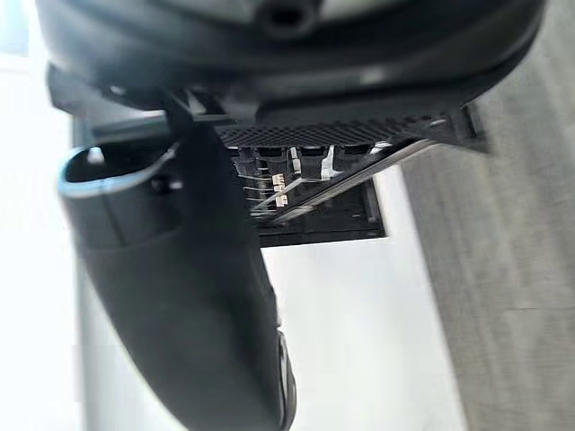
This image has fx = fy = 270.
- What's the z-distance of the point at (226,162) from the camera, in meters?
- 0.06 m, roughly.
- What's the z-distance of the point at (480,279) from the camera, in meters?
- 0.61 m, roughly.
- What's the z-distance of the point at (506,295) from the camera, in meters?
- 0.57 m, roughly.
